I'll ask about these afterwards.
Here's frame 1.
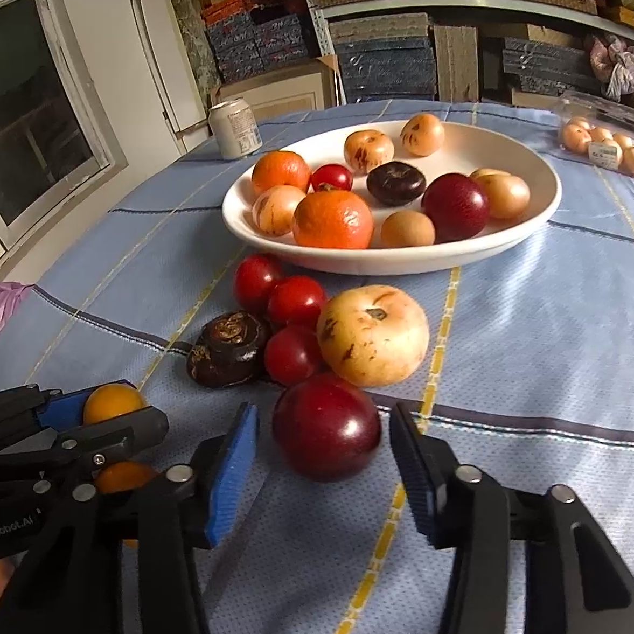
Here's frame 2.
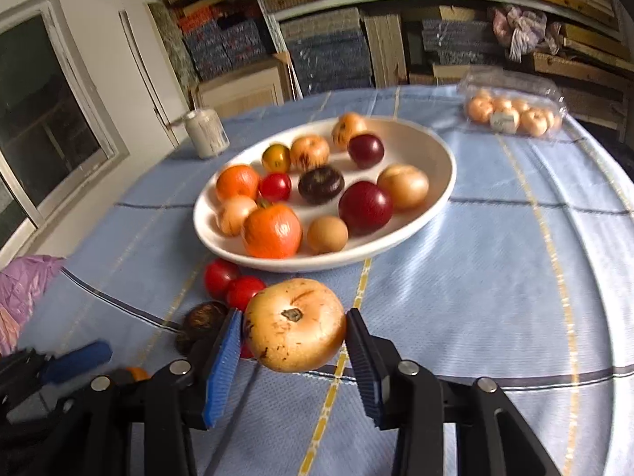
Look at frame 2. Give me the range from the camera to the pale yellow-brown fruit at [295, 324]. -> 108 millimetres
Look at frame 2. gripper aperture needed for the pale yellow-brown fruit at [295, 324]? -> 43 millimetres
